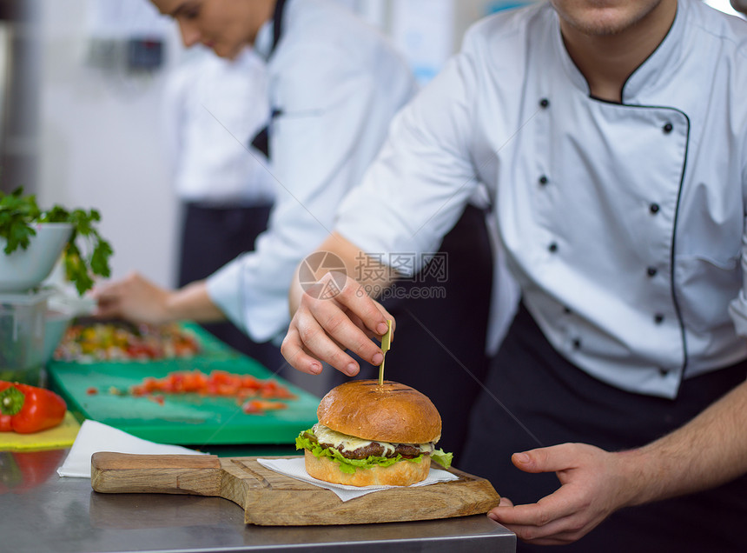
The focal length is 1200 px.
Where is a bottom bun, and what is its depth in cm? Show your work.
Pixel: (367, 475)
Edges: (306, 469), (427, 475)
Apparent span = √((427 - 306)² + (475 - 469)²) = 121 px
True span ≈ 10.4 cm
Depth = focal length · true span / apparent span = 1200 · 10.4 / 121 = 103.1 cm
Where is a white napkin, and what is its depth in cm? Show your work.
Pixel: (340, 489)
Edges: (257, 461), (457, 478)
Apparent span = √((457 - 257)² + (478 - 461)²) = 201 px
True span ≈ 17.5 cm
Depth = focal length · true span / apparent span = 1200 · 17.5 / 201 = 104.5 cm
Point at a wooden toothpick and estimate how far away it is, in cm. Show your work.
Pixel: (384, 350)
Edges: (380, 385), (390, 320)
Apparent span = √((390 - 380)² + (385 - 320)²) = 66 px
True span ≈ 5.8 cm
Depth = focal length · true span / apparent span = 1200 · 5.8 / 66 = 105.5 cm
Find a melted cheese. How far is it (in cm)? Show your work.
Pixel: (357, 442)
Edges: (314, 433), (432, 451)
Apparent span = √((432 - 314)² + (451 - 433)²) = 119 px
True span ≈ 10.4 cm
Depth = focal length · true span / apparent span = 1200 · 10.4 / 119 = 104.9 cm
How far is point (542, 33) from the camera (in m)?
1.357
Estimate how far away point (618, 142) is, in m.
1.273
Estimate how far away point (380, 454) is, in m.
1.020
